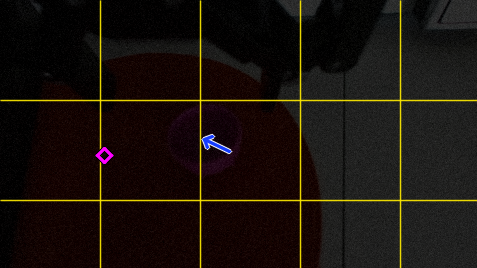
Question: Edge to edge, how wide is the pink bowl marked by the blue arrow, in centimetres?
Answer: 5.9cm

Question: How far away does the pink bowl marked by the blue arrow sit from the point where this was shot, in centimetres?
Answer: 23.5cm

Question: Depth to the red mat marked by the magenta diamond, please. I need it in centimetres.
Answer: 25.3cm

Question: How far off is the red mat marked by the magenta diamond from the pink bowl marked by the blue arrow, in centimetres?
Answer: 9.8cm

